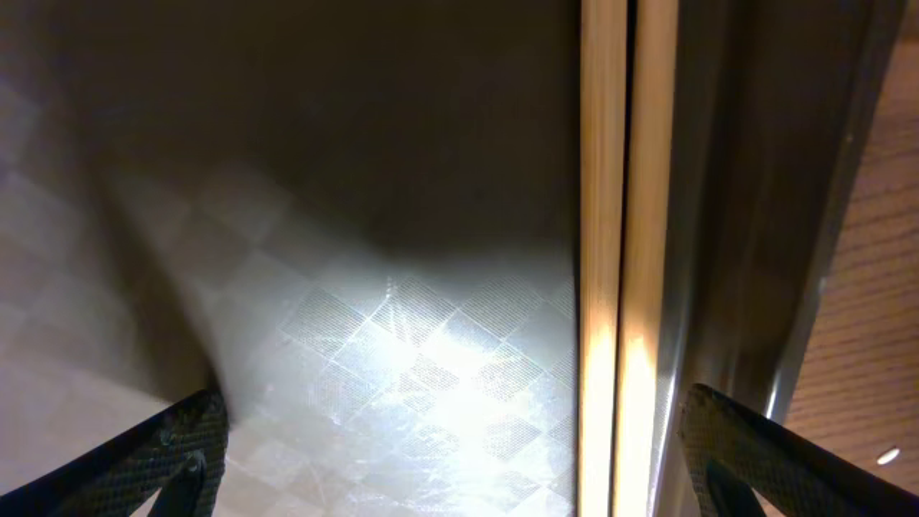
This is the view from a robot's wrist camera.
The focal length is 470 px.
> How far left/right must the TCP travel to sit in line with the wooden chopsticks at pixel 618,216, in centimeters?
right 3.1 cm
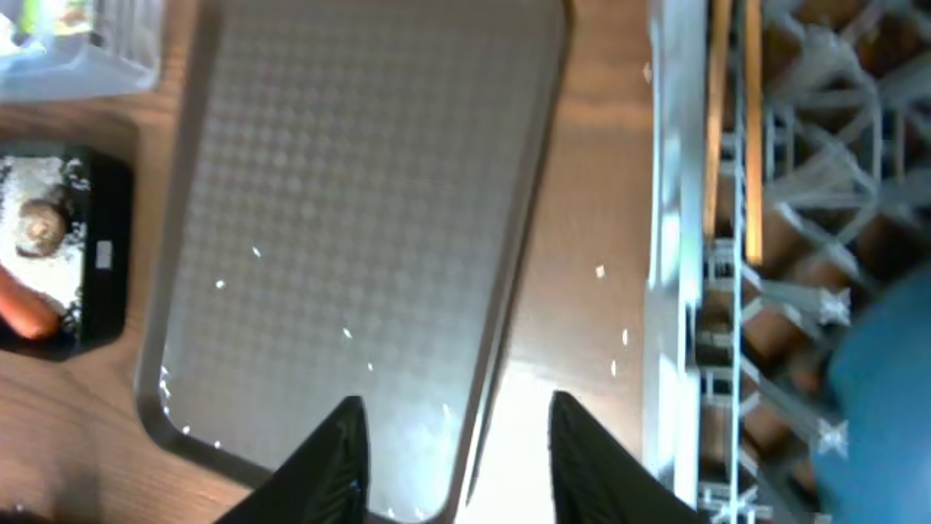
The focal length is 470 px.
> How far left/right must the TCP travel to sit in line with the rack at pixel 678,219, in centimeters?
right 9.4 cm
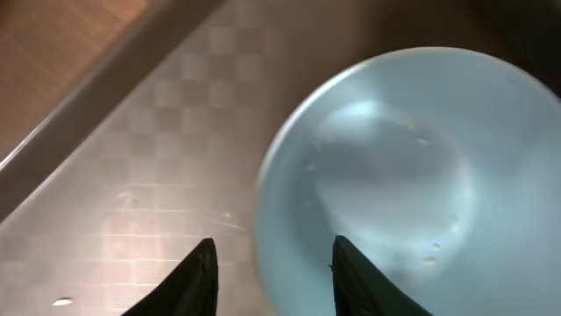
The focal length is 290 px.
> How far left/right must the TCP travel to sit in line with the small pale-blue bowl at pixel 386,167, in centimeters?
right 5.1 cm
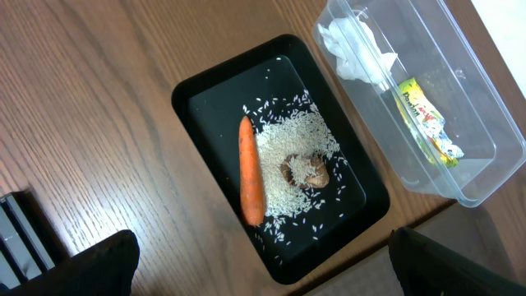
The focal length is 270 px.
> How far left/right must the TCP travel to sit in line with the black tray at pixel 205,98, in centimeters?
left 7.7 cm
